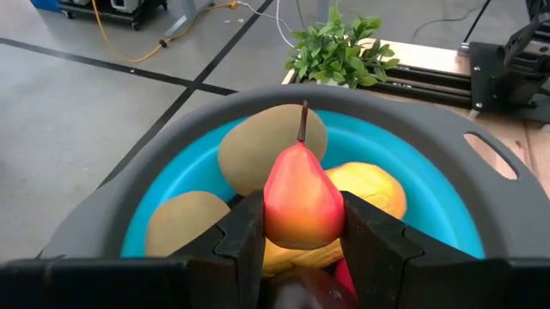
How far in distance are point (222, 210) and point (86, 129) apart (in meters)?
1.980

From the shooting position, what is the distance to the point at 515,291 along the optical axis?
0.035 m

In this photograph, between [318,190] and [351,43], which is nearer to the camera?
[318,190]

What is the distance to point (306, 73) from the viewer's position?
1.472 ft

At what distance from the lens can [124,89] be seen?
195.3cm

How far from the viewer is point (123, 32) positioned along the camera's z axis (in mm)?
2424

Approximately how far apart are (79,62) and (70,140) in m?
0.870

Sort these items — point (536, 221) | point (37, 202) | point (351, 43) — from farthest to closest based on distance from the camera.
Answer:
point (37, 202), point (351, 43), point (536, 221)

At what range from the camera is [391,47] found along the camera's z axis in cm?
60.8

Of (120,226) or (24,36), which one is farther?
(24,36)

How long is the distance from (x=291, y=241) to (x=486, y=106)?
1.712 feet

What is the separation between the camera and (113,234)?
14.1 cm

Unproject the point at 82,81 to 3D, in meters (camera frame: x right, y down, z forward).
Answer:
(-1.436, -0.564, 2.035)

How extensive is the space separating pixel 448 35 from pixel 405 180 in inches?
100.94

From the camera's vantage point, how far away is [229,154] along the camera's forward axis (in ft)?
0.554

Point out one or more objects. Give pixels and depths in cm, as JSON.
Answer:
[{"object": "teal bowl", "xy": [430, 210], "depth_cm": 16.1}]

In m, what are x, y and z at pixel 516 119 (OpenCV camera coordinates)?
(0.404, -0.064, 0.464)

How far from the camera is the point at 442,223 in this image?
0.153 m
